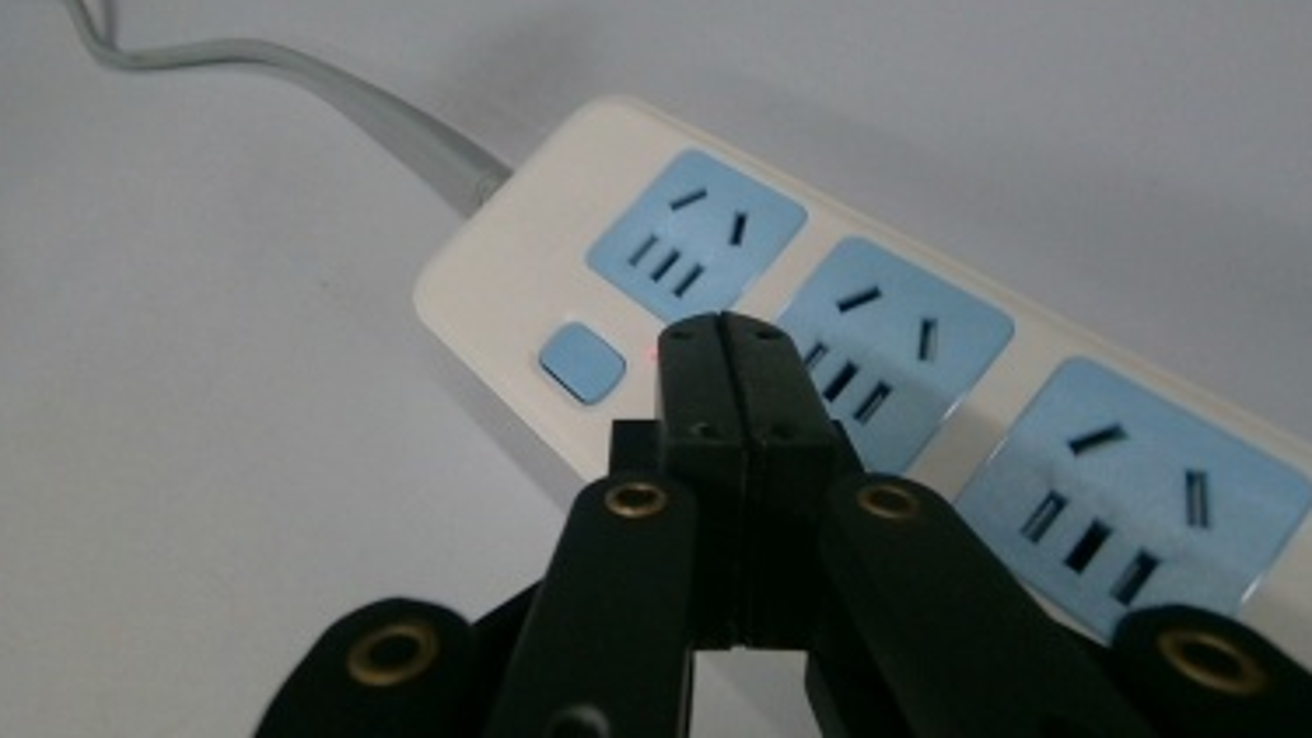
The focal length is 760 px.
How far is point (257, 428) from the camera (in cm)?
20.4
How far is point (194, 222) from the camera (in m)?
0.259
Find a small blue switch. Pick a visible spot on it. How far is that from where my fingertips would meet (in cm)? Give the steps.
Where the fingertips would meet: at (699, 362), depth ≈ 11.2 cm
Small blue switch: at (582, 365), depth ≈ 14.5 cm
Forward = object depth − fingertip depth = 14.5 − 11.2 = 3.3 cm
Right of the fingertips ≈ -2.0 cm
Down from the fingertips ≈ 0.3 cm
Total distance = √(forward² + right² + down²) = √(3.3² + (-2.0)² + 0.3²) = 3.9 cm
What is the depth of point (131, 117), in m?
0.309
